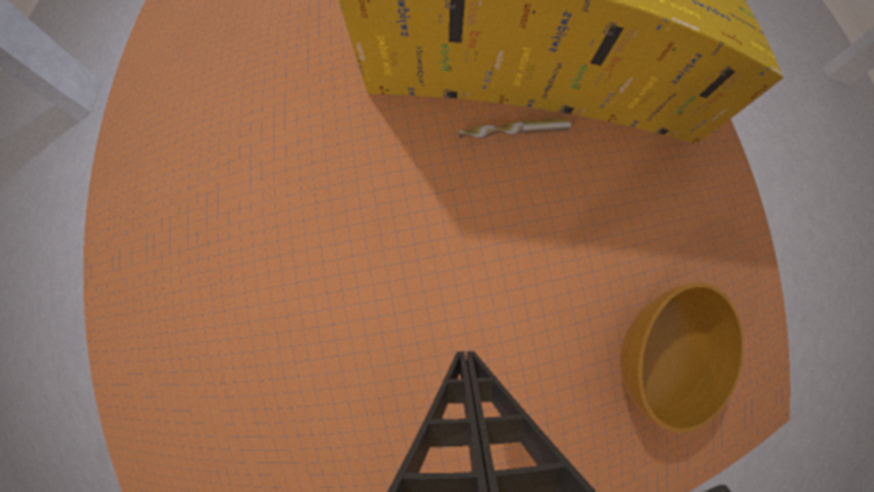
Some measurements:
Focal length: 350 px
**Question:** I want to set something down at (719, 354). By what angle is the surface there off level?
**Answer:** 76°

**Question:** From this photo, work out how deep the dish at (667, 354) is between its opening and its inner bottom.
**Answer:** 2.5 cm

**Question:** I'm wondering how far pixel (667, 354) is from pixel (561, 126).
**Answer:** 14.0 cm

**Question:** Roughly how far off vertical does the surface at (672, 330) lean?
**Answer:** 90°

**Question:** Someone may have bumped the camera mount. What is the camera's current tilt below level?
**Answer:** 79°

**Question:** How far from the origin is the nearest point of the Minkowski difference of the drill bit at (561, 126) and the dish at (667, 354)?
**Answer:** 10.3 cm

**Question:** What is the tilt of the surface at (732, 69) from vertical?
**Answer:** 0°

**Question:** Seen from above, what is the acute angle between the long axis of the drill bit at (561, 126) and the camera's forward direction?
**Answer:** 82°

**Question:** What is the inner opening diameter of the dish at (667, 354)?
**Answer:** 7.1 cm

